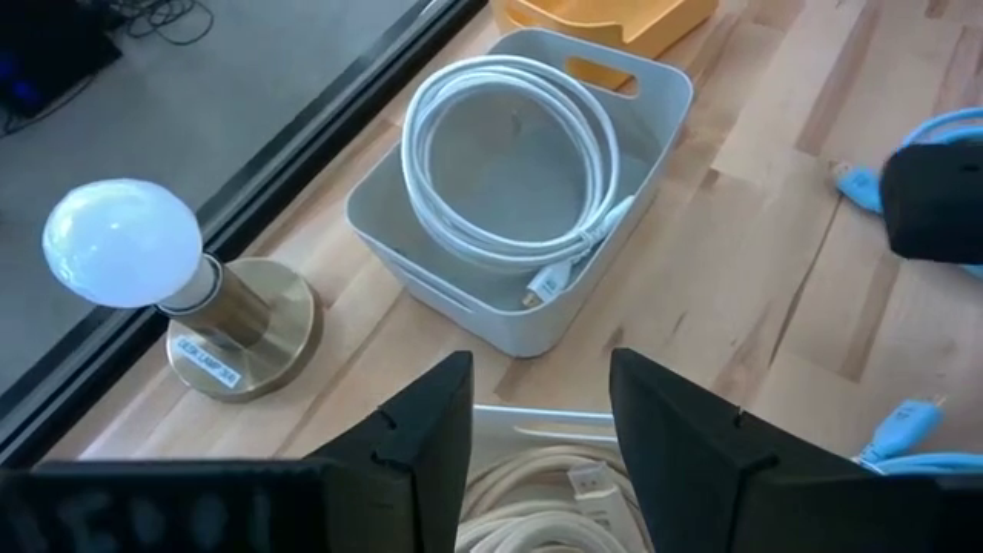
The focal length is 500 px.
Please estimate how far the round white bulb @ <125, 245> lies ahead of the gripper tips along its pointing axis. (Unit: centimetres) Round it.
11 cm

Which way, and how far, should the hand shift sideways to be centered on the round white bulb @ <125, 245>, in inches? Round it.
7 in left

